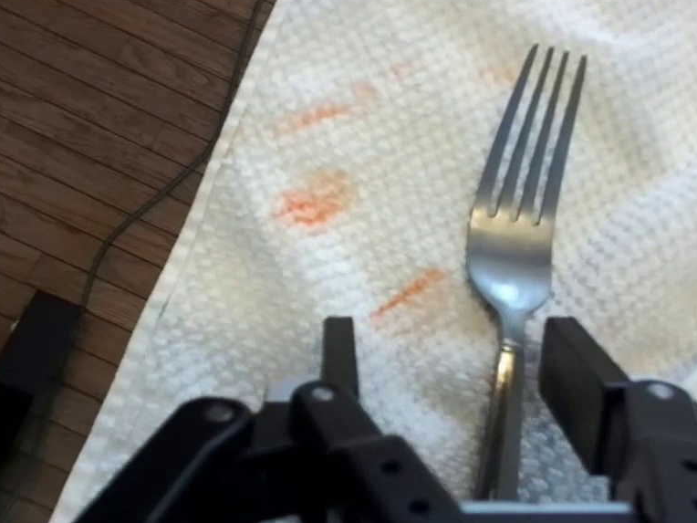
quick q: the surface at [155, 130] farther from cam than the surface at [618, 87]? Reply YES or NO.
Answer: YES
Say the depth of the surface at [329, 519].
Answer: Looking through the camera, the surface at [329, 519] is about 10.6 centimeters away.
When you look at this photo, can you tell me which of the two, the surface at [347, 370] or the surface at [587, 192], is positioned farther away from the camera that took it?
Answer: Seen from the camera, of the surface at [347, 370] and the surface at [587, 192] the further one is the surface at [587, 192].
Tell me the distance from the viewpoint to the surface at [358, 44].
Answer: The distance between the lens and the surface at [358, 44] is 20.9 centimeters.
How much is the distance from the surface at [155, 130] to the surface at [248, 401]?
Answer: The 3D distance between the surface at [155, 130] and the surface at [248, 401] comes to 106.8 centimeters.
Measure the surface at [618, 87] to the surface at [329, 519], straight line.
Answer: The segment joining the surface at [618, 87] and the surface at [329, 519] has a length of 17.3 centimeters.
